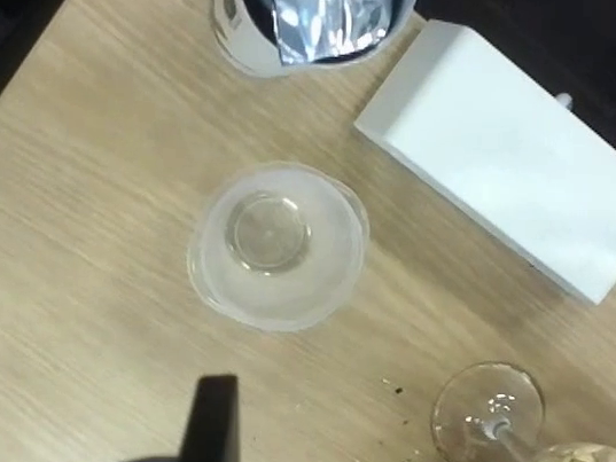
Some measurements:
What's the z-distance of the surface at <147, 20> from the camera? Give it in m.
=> 0.502 meters from the camera.
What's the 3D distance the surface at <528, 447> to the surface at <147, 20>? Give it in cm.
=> It comes to 38.2 centimeters.
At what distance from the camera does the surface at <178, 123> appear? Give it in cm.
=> The depth is 51.4 centimeters.
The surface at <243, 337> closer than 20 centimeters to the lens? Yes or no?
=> no
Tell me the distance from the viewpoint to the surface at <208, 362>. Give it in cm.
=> The camera is 54.1 centimeters from the surface at <208, 362>.
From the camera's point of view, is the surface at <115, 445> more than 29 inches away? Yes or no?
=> no
